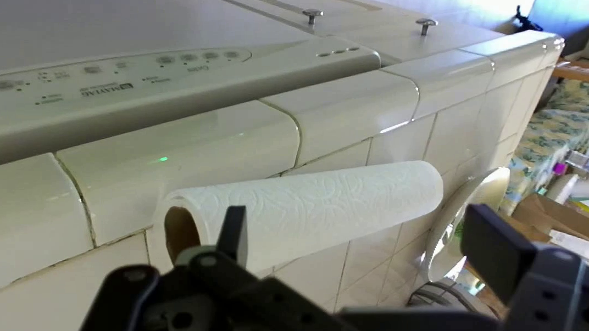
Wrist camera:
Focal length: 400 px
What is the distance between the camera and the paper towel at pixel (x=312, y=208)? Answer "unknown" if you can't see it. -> About 269 millimetres.
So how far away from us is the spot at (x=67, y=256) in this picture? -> About 216 millimetres.
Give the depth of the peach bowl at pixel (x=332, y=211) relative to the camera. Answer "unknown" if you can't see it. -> unknown
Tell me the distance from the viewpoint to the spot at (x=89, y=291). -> About 237 millimetres.
